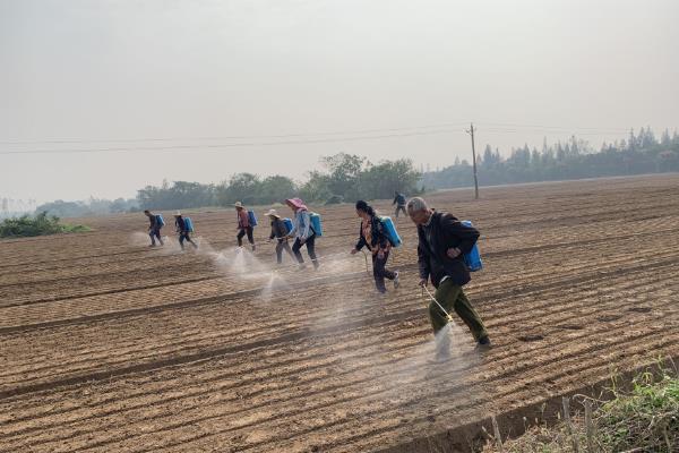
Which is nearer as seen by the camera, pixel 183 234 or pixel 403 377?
pixel 403 377

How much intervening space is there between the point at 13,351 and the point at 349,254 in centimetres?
952

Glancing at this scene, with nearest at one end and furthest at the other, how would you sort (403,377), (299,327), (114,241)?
(403,377) < (299,327) < (114,241)

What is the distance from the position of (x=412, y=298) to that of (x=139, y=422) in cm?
522

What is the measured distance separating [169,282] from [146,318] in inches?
155

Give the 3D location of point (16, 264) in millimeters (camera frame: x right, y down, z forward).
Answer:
(-12145, 1425, 21578)

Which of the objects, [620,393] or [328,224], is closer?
[620,393]

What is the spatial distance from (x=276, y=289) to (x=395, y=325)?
4128 mm

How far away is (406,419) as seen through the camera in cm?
497

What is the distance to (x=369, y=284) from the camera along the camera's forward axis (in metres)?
11.1

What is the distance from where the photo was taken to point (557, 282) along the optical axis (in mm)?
9953

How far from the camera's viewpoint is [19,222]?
4172 cm

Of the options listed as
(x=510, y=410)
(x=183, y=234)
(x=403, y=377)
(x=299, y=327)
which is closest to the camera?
(x=510, y=410)

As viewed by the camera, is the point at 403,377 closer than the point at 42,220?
Yes

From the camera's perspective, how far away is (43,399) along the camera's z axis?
20.2 feet

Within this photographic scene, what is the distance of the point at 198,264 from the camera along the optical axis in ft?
54.6

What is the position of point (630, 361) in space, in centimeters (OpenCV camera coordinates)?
(294, 136, 579)

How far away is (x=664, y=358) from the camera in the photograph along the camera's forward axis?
575 centimetres

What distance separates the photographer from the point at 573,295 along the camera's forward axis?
29.2 feet

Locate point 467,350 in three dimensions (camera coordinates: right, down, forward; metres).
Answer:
(1.46, 1.40, 6.50)

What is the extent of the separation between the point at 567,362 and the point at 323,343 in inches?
115

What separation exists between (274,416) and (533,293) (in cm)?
550

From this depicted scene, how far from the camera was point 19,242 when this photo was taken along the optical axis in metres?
34.2
